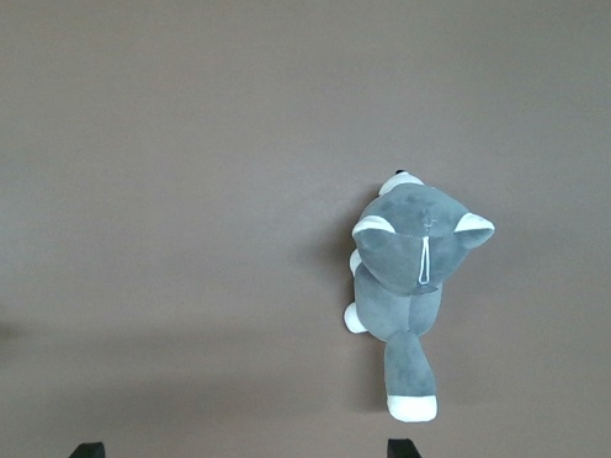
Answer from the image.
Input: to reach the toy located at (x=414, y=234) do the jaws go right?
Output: yep
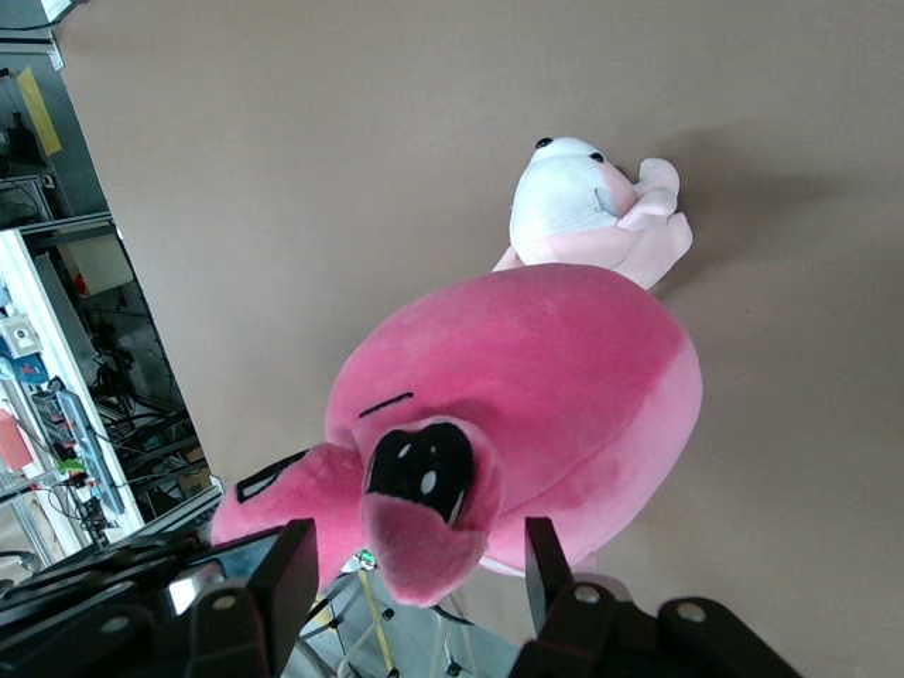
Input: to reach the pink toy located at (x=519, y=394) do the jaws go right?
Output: yep
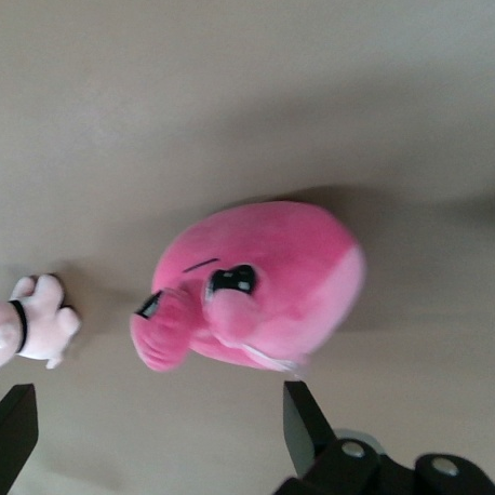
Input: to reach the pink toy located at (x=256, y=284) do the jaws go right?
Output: yep
